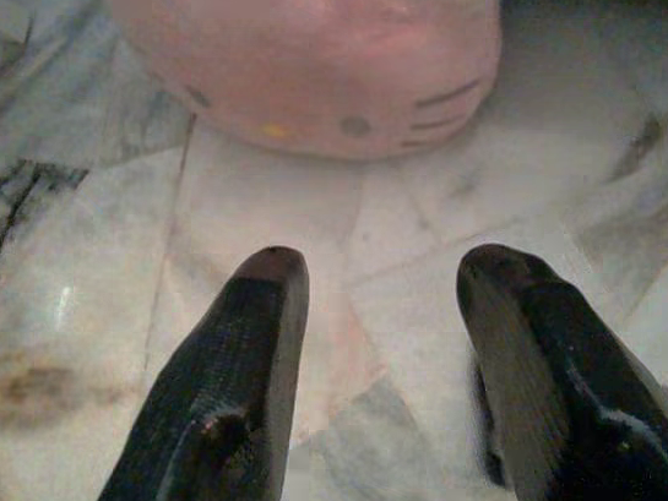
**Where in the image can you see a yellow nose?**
276,130

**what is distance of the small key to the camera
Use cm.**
There isn't a small key in this view.

